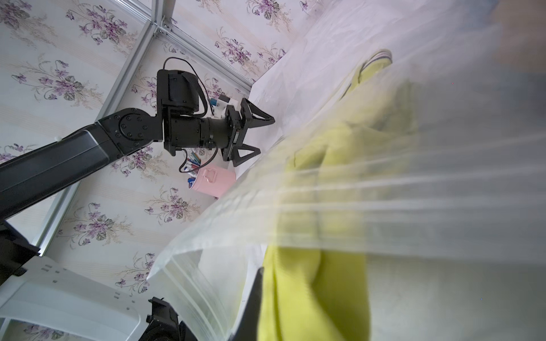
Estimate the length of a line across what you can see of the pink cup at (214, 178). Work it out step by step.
Physical size ~ 8.3 cm
Endpoints: (209, 194), (219, 167)
Apparent size = sqrt((219 - 209)**2 + (194 - 167)**2) = 29 px
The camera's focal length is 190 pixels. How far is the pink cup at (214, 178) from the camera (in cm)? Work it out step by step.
Depth = focal length * physical size / apparent size = 190 * 8.3 / 29 = 54.4 cm
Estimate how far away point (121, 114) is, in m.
0.290
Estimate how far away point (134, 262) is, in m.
0.606
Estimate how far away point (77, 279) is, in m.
0.294
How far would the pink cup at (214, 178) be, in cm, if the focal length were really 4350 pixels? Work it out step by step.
Depth = focal length * physical size / apparent size = 4350 * 8.3 / 29 = 1245.0 cm
